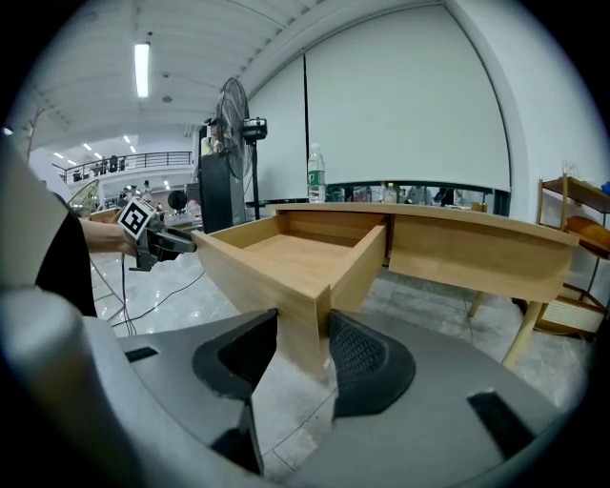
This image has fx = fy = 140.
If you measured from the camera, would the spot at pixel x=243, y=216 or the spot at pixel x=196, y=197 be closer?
spot at pixel x=243, y=216
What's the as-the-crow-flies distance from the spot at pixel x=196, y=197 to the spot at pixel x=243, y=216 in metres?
2.16
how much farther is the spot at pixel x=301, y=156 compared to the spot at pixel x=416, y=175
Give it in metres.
0.64
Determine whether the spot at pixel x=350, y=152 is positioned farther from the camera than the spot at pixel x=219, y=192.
no
